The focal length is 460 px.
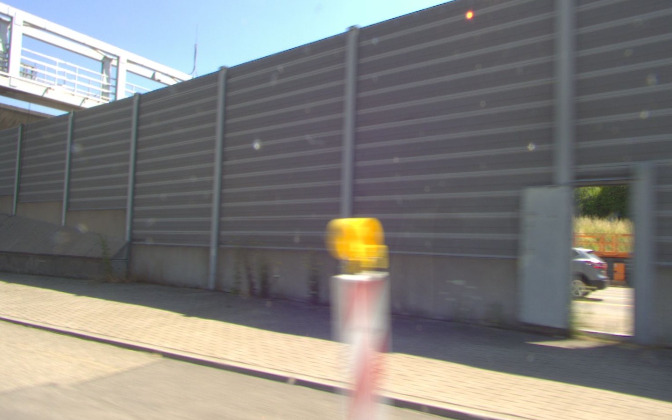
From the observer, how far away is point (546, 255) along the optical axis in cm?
655

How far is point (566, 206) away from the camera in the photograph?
6.46 m

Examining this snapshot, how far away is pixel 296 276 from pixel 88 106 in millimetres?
13708

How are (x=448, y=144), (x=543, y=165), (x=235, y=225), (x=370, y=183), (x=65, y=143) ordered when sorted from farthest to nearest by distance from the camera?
(x=65, y=143), (x=235, y=225), (x=370, y=183), (x=448, y=144), (x=543, y=165)

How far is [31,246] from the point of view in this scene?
15.9 m

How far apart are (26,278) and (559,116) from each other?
15266mm

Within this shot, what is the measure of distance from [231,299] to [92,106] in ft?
41.9

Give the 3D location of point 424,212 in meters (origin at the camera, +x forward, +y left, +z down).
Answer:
(8.08, -1.58, 0.05)

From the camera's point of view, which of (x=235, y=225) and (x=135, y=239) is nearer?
(x=235, y=225)

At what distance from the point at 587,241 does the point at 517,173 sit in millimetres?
30476

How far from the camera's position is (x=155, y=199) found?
13.3m

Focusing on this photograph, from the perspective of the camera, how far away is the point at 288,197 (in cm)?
1017

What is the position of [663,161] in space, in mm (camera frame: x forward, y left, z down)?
(5954, -4392, -629)

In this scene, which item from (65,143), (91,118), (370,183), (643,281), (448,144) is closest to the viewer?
(643,281)

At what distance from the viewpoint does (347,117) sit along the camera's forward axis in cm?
912

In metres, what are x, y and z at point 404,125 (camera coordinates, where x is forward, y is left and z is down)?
(8.43, -1.27, -1.50)

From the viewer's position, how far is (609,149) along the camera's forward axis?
635 centimetres

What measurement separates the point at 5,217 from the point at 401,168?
17.7 meters

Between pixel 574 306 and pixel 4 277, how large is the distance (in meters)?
16.1

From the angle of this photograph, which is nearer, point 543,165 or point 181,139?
point 543,165

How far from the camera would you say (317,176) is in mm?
9646

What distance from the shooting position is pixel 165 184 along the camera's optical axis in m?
13.0
